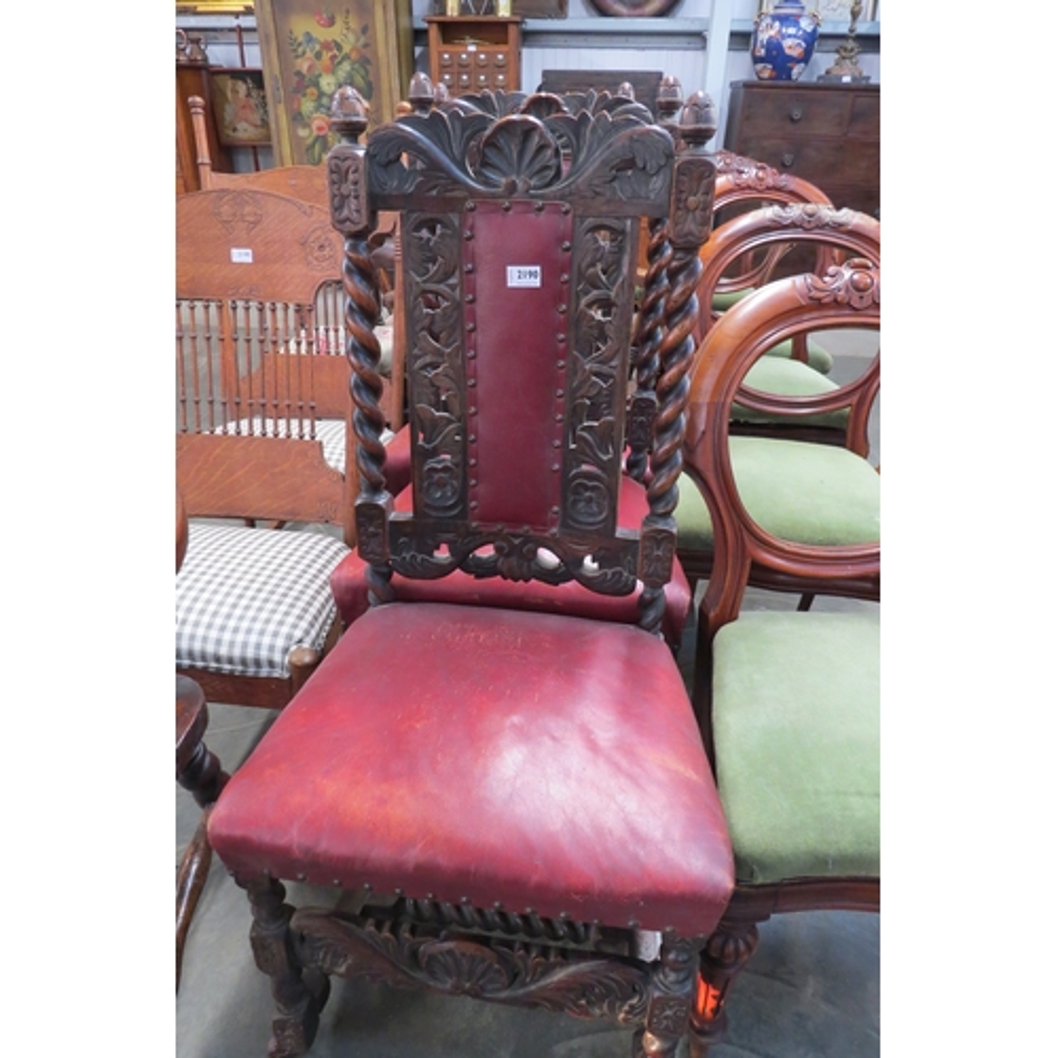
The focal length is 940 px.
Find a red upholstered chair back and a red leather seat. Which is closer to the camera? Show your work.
Red upholstered chair back: pixel (521, 335), depth ~ 118.4 cm
Red leather seat: pixel (498, 748), depth ~ 106.4 cm
Compare the depths: 106.4 < 118.4
Closer: red leather seat
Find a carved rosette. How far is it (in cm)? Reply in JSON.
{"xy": [809, 216], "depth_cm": 154.6}
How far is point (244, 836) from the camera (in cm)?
103.3
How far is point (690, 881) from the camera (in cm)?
97.6
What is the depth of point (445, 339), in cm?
119.3
